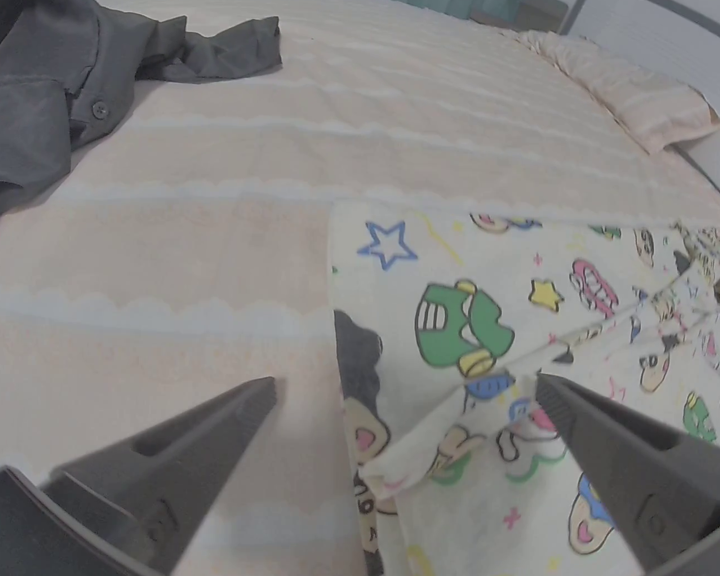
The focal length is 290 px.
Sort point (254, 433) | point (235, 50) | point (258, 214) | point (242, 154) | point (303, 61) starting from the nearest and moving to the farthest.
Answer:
point (254, 433), point (258, 214), point (242, 154), point (235, 50), point (303, 61)

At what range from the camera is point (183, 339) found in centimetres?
11.3

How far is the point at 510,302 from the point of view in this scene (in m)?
0.138

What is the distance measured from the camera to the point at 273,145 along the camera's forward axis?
0.586 ft

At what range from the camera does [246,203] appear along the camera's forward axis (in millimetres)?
152

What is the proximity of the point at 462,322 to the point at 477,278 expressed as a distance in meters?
0.030

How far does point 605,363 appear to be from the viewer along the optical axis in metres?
0.118

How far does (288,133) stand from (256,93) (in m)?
0.075

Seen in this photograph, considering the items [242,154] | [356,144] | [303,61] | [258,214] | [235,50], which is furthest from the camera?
[303,61]

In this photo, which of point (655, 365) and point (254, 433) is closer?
point (254, 433)

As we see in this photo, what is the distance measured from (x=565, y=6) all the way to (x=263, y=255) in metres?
1.718

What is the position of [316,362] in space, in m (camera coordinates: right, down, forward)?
(-0.018, 0.031, 0.118)

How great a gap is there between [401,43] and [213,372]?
0.517 m

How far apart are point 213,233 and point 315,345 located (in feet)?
0.256

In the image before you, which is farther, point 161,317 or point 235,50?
point 235,50

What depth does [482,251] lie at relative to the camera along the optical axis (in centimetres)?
15.3

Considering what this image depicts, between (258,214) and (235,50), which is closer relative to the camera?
(258,214)

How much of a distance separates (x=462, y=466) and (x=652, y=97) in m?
0.897

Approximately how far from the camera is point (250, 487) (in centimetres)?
9.2

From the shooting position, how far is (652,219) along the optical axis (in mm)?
237

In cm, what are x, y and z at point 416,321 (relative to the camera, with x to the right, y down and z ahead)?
(2.4, 1.5, 12.5)

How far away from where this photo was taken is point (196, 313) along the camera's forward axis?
0.392 ft

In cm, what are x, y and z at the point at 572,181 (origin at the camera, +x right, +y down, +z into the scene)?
(21.6, -10.4, 23.0)
